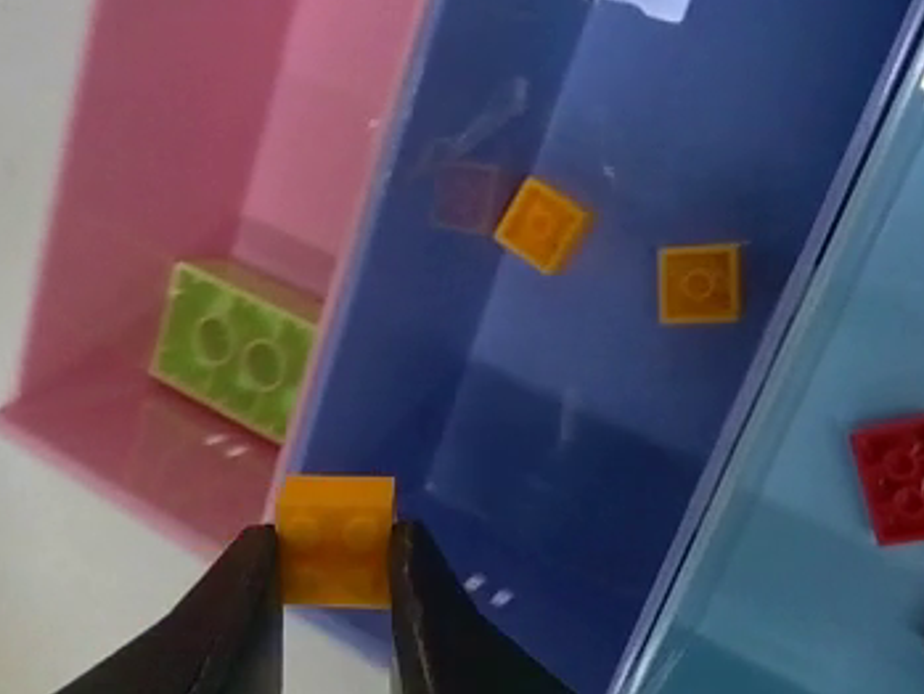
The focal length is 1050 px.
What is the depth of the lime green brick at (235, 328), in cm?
27.2
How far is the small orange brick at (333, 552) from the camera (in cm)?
14.9
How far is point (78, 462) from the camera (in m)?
0.227
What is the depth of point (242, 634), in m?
0.101
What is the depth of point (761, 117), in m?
0.216
